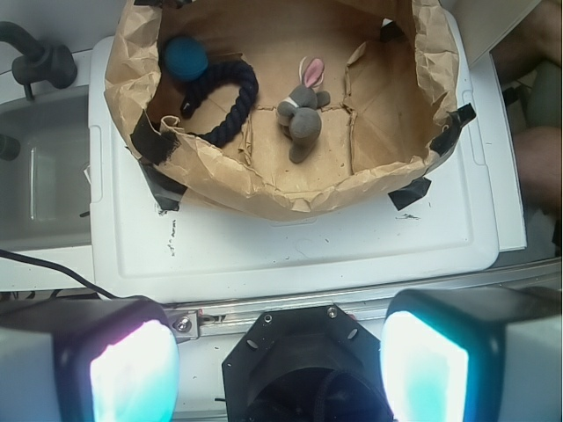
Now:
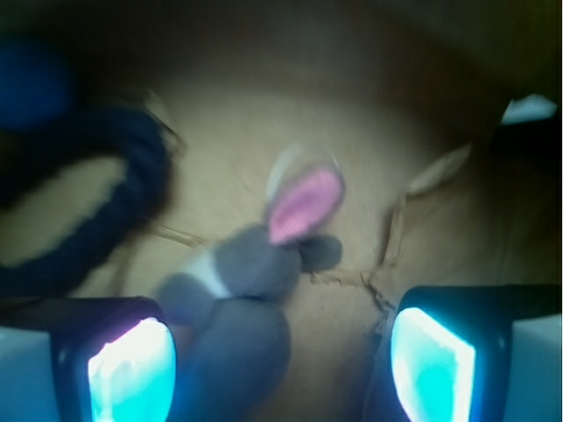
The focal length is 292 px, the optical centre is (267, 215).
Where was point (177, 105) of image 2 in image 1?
[245, 56]
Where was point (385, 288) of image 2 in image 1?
[349, 104]
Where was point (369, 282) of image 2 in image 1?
[343, 104]
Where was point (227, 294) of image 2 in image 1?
[297, 106]
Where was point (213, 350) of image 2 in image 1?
[300, 114]
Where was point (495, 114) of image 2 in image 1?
[379, 25]
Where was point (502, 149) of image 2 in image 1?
[384, 39]
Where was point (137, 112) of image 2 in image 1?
[238, 61]
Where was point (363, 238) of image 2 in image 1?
[337, 90]
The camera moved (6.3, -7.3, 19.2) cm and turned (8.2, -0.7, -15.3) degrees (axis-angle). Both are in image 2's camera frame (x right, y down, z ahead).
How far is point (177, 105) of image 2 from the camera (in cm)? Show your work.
In image 1: (245, 56)
Lens distortion: small
With the camera's turn undone = (245, 56) rotated by (-8.2, 0.7, 15.3) degrees = (285, 106)
Disparity in x = 285 - 177 = 108 px
Pixels from centre = 285 - 267 = 18 px
Depth = (focal length * move right - pixels from centre * move ahead) / disparity = (292 * 6.3 - 18 * 19.2) / 108 = (1839.6 - 345.6) / 108 = 1494 / 108 = 13.8 cm
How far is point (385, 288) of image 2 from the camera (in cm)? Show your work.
In image 1: (349, 104)
Lens distortion: small
With the camera's turn undone = (349, 104) rotated by (-8.2, 0.7, 15.3) degrees = (370, 174)
Disparity in y = 174 - 288 = -114 px
Pixels from centre = 174 - 215 = -41 px
Depth = (focal length * move down - pixels from centre * move ahead) / disparity = (292 * (-7.3) - (-41) * 19.2) / (-114) = (-2131.6 - (-787.2)) / (-114) = -1344.4 / (-114) = 11.8 cm
